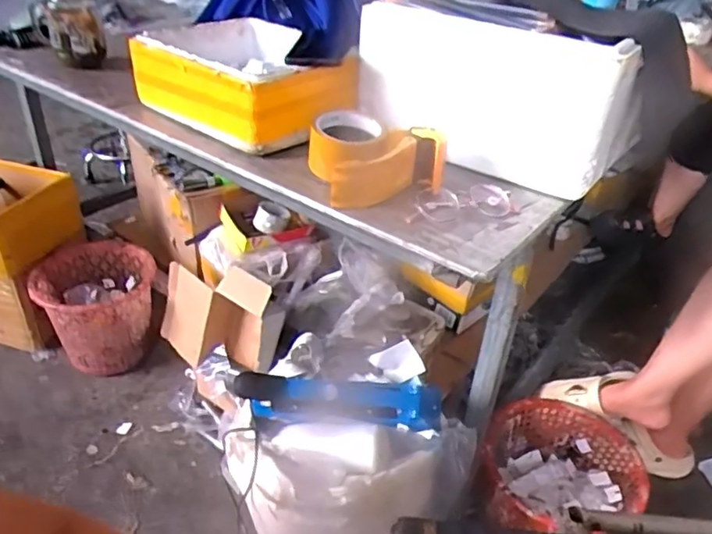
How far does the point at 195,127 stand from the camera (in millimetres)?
798

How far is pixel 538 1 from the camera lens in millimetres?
718

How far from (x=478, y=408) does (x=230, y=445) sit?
0.417 m

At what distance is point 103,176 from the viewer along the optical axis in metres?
2.295

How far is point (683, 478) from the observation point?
1.328 metres

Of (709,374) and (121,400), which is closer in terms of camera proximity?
(709,374)

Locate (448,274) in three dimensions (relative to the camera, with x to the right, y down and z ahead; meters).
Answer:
(0.101, 0.008, 0.637)

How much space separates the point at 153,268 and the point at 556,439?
1.023 meters

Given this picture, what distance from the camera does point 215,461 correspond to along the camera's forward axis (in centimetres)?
131.9

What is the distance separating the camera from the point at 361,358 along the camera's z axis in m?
1.027

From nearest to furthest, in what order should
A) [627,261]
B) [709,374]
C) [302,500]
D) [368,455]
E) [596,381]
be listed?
1. [302,500]
2. [368,455]
3. [709,374]
4. [596,381]
5. [627,261]

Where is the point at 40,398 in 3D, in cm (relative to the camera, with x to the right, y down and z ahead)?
(-75.5, 31.5, 140.3)

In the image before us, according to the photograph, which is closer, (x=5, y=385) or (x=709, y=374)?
(x=709, y=374)

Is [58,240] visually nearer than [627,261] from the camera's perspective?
Yes

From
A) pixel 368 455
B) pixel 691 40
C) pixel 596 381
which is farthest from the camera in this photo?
pixel 691 40

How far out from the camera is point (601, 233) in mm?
1802

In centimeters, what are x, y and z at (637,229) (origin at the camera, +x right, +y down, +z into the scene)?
(82.9, -10.9, 172.7)

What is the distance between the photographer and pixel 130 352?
1441 mm

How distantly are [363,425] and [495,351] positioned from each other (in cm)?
24.1

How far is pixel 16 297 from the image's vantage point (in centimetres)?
139.6

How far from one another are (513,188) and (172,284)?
0.906m

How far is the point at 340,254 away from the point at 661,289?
42.91 inches

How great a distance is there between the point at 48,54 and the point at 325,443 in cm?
79.4
